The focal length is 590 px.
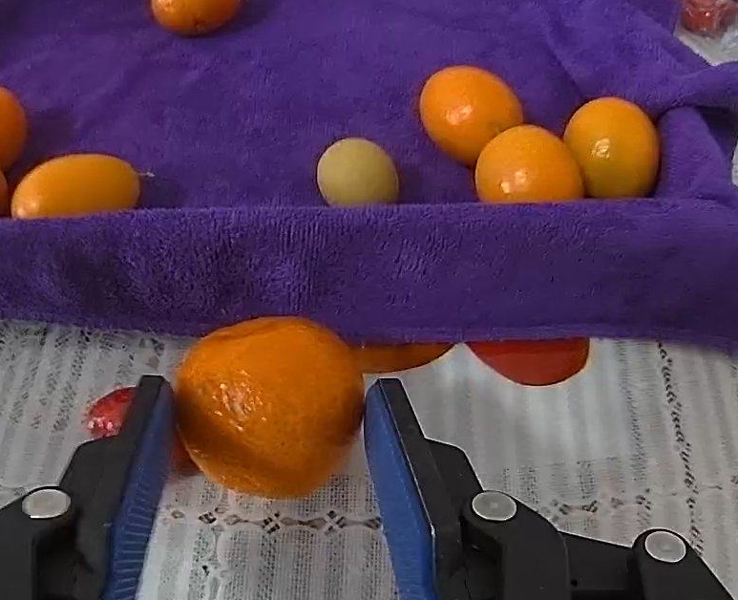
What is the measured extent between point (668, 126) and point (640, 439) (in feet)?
0.317

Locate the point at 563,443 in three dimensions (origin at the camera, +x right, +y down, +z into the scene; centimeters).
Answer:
(5.1, 3.8, 14.5)

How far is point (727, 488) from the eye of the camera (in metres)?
0.135

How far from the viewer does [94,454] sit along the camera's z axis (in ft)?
0.284

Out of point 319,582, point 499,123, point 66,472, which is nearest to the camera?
point 66,472

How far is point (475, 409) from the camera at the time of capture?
15.1cm

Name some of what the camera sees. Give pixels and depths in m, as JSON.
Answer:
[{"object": "purple towel-lined tray", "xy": [258, 262], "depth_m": 0.143}, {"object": "large orange", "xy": [269, 406], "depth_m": 0.112}]

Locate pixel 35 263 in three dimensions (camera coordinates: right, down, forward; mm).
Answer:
(-89, -9, 140)

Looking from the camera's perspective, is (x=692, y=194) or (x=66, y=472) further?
(x=692, y=194)

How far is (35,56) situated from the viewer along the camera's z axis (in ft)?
0.797

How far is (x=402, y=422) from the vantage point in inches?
4.15

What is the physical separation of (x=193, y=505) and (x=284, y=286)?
0.060 meters

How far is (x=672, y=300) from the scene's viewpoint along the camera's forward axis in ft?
0.489

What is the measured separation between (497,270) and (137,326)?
0.324 ft

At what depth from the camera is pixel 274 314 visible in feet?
0.509

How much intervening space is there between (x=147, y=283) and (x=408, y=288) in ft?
0.223

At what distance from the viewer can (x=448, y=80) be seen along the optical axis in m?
0.177

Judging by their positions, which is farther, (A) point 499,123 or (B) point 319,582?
(A) point 499,123
